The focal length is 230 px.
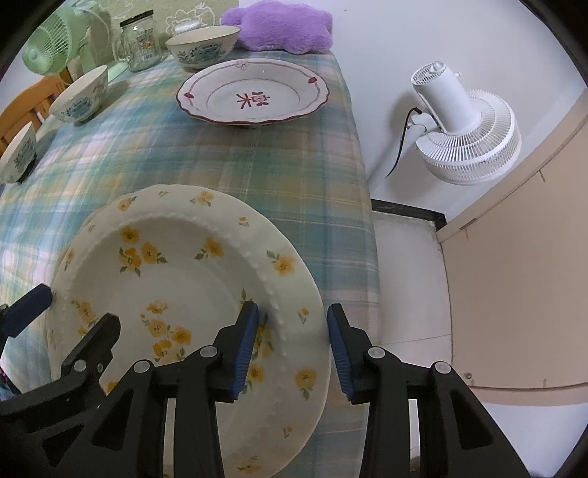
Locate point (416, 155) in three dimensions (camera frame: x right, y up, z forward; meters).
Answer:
(0.450, 0.347, 0.679)

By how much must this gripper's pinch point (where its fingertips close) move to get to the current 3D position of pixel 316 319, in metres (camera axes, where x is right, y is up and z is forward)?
(0.011, 0.002, -0.017)

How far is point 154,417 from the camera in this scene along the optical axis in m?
0.048

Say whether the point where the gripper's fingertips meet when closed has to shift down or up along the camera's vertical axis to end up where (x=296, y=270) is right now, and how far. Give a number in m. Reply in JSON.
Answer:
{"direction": "up", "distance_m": 0.026}

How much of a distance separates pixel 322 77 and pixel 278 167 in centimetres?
22.3

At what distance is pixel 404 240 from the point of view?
41.52 inches

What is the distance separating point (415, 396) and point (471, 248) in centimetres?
111.9

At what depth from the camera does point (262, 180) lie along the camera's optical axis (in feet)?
0.633

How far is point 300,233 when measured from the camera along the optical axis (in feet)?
0.586

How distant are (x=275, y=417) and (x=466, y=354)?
1.150 meters

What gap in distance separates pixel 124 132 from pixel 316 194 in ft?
0.862

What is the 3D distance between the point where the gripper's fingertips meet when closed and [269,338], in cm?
2.3

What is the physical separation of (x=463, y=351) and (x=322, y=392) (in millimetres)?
1147

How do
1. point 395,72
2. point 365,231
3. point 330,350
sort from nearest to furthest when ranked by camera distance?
1. point 330,350
2. point 365,231
3. point 395,72

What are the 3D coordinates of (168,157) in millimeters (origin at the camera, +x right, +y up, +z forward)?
(-127, 97, 194)

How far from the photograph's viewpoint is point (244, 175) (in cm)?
19.3

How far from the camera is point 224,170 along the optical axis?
19.3 centimetres

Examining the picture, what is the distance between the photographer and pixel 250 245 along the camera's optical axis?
0.123m

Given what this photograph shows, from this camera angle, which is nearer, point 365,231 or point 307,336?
point 307,336

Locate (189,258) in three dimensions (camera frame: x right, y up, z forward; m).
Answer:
(-0.065, -0.005, 0.133)

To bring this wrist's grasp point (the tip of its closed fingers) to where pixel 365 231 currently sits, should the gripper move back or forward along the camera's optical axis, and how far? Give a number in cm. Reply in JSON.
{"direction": "forward", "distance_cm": 5.9}

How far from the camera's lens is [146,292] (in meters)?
0.130

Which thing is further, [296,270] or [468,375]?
[468,375]

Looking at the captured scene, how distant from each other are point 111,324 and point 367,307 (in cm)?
17.4

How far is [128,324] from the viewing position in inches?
4.80

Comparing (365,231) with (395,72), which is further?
(395,72)

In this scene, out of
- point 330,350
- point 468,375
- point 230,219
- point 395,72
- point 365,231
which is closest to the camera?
point 330,350
